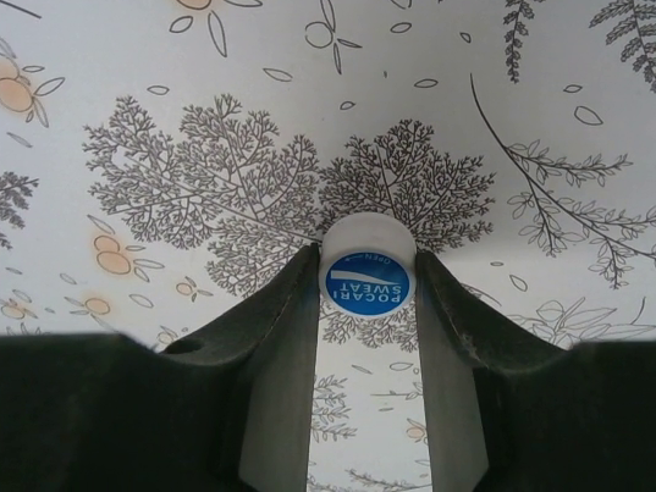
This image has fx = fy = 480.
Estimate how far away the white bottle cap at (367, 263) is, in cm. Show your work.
Real size ≈ 3.2 cm
Opposite edges: (365, 318), (369, 213)
Size in pixels = √((369 − 365)² + (318 − 213)²) = 105 px
Depth = focal length × real size / size in pixels = 480 × 3.2 / 105 = 14.6 cm
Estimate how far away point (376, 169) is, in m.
0.138
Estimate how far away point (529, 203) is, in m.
0.141
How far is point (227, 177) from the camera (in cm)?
14.1
